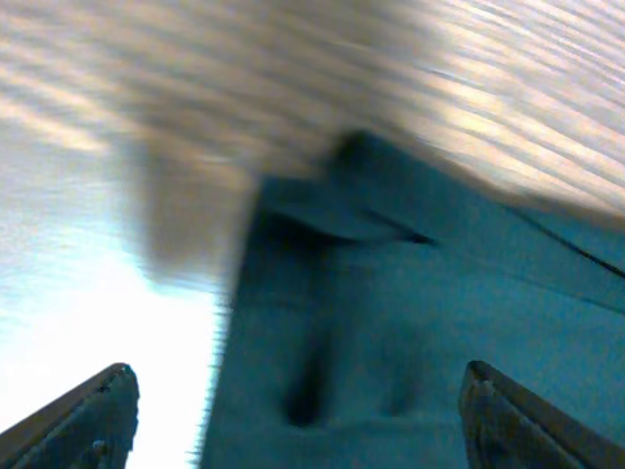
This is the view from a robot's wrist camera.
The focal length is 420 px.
Say the depth of point (x=296, y=434). I need it in mm. A rough figure will do. Answer: Point (x=296, y=434) sits about 180 millimeters away.
Can you tell how far point (x=451, y=317) is from the camera, in mm? A rough figure will do. Answer: About 190 millimeters from the camera.
For this image, determine the depth of point (x=335, y=259). I need it in mm. A rough figure will do. Answer: About 177 millimeters.
If I'm looking through this camera, how far away is point (x=203, y=186), in mm? A rough figure will do. Answer: 165 millimeters, roughly.
How far does the camera sit from point (x=304, y=224), in mm? A rough figure will do. Answer: Maybe 174 millimeters.
Does point (x=495, y=220) lie beyond 97 millimeters of the camera? (Y/N) Answer: Y.
